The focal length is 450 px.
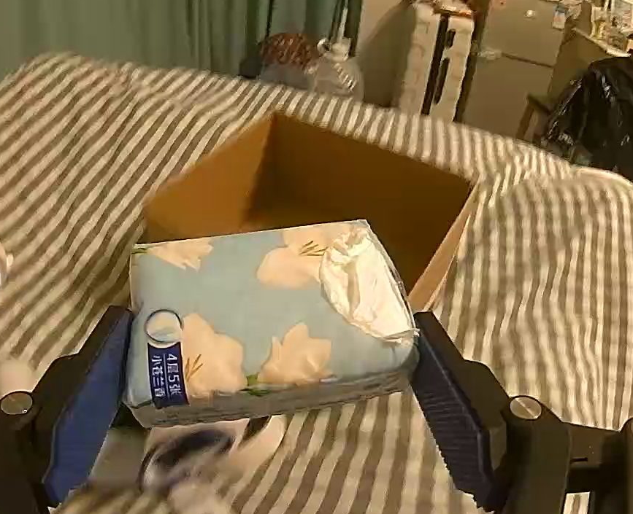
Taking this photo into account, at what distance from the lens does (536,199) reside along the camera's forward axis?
463 mm

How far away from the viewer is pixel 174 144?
0.503 m

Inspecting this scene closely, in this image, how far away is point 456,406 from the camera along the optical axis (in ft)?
0.276

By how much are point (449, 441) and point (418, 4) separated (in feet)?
6.518

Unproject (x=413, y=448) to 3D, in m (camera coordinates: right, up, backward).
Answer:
(0.066, -0.129, -0.278)

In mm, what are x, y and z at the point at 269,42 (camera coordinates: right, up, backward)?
(-228, 1100, -2121)

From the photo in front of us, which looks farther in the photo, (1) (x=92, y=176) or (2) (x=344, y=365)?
(1) (x=92, y=176)

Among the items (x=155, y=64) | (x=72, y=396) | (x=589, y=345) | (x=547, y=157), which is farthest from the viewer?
(x=155, y=64)

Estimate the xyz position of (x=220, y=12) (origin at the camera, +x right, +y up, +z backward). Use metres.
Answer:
(-0.494, 1.287, -2.080)

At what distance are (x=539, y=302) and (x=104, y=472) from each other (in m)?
0.391

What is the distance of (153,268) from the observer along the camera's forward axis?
0.112 meters

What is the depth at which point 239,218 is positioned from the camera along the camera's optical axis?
46.5cm

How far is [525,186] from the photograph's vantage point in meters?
0.493

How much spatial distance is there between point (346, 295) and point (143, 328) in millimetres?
49

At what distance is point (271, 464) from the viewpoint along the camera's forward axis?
285 millimetres

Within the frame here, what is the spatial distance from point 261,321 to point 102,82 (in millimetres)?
521

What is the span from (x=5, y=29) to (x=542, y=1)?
2011 mm

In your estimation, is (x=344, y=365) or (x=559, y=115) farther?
(x=559, y=115)

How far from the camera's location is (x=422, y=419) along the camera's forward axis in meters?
0.314

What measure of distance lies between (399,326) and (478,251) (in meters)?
0.370

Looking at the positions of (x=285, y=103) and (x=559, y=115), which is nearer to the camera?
(x=285, y=103)

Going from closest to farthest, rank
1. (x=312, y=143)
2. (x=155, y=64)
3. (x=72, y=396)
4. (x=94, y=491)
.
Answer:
(x=72, y=396)
(x=94, y=491)
(x=312, y=143)
(x=155, y=64)

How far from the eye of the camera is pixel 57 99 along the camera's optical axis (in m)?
0.446
